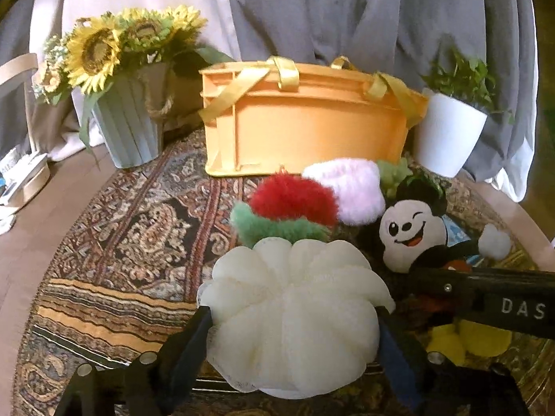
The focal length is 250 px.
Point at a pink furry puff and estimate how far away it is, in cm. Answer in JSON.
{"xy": [354, 190], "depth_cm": 21.8}
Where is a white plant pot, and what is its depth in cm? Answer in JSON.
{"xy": [449, 134], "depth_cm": 34.1}
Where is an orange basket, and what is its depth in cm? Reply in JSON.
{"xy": [306, 126], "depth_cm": 27.7}
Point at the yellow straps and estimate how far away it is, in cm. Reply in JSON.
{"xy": [286, 70], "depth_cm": 20.7}
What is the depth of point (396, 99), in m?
0.241
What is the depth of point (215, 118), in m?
0.252
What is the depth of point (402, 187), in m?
0.249
